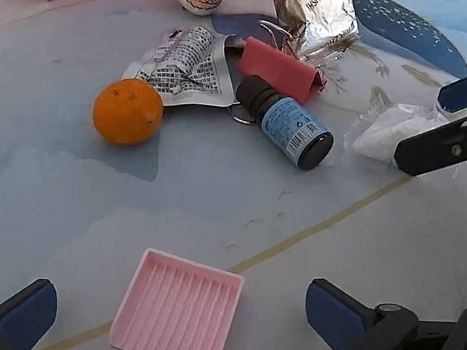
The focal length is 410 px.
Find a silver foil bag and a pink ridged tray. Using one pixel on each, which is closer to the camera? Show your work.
Silver foil bag: pixel (311, 0), depth ≈ 25.2 cm
Pink ridged tray: pixel (179, 313), depth ≈ 15.4 cm
Comparison: 15.4 < 25.2
Answer: pink ridged tray
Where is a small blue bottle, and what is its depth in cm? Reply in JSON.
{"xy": [287, 127], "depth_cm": 19.7}
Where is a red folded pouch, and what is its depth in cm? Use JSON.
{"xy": [279, 70], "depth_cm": 23.1}
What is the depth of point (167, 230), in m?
0.182
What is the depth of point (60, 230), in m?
0.181
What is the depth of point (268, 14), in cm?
32.0
